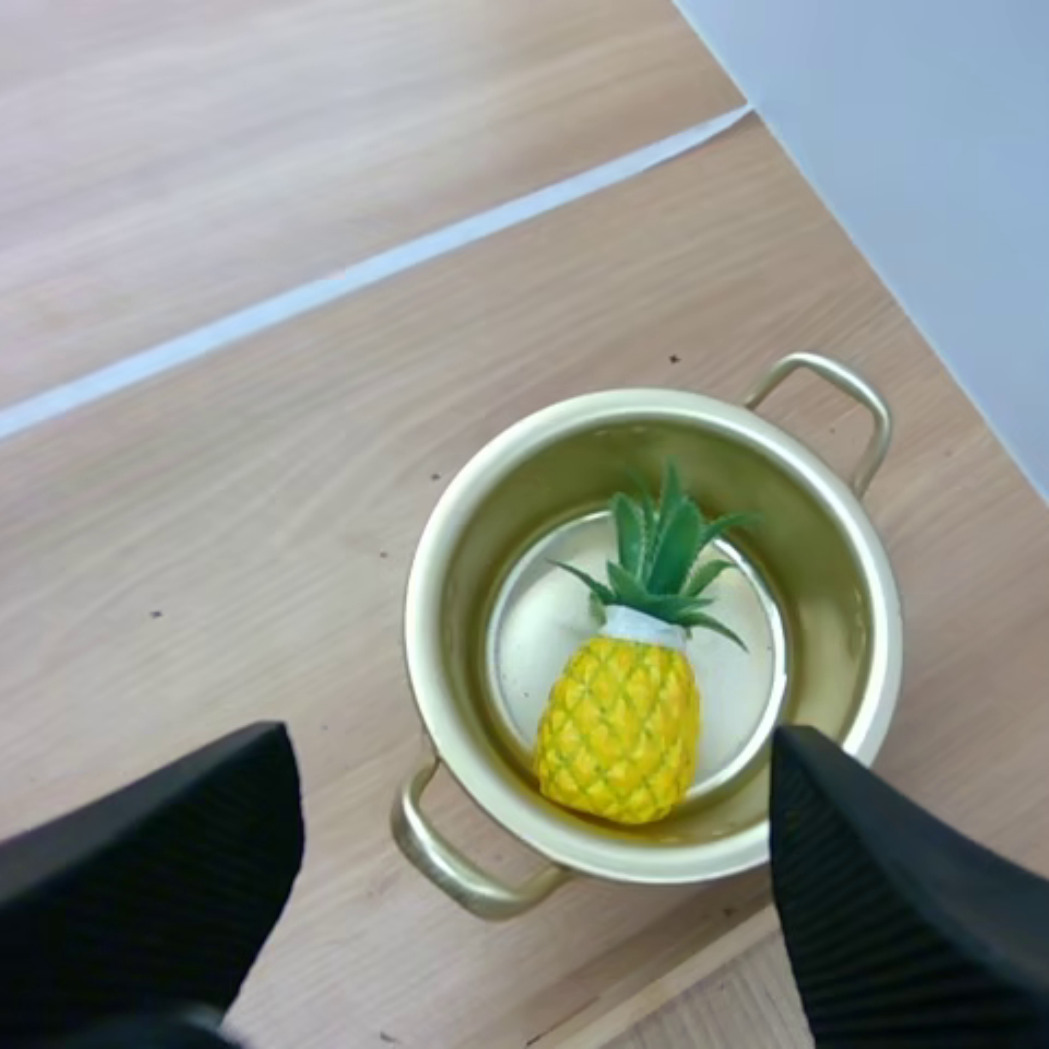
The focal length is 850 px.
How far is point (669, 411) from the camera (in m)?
0.300
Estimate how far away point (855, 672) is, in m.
0.290
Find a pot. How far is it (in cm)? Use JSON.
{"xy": [497, 617], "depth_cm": 33.6}
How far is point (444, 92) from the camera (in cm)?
42.3
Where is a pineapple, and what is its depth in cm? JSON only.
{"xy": [621, 720], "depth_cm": 27.8}
